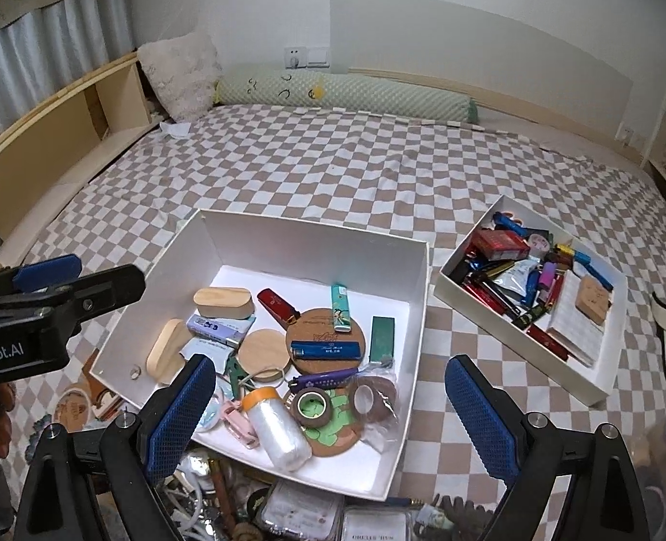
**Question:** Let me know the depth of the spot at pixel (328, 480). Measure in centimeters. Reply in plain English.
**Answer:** In this image, the depth of the spot at pixel (328, 480) is roughly 24.6 centimeters.

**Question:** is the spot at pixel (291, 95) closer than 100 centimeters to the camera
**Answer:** yep

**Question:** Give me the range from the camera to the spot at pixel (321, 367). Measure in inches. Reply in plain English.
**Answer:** The spot at pixel (321, 367) sits 12.2 inches from the camera.

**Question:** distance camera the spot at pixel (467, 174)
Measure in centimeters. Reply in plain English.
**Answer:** The z-distance from the camera to the spot at pixel (467, 174) is 57.6 centimeters.

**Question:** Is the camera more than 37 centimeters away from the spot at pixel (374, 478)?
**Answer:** nope

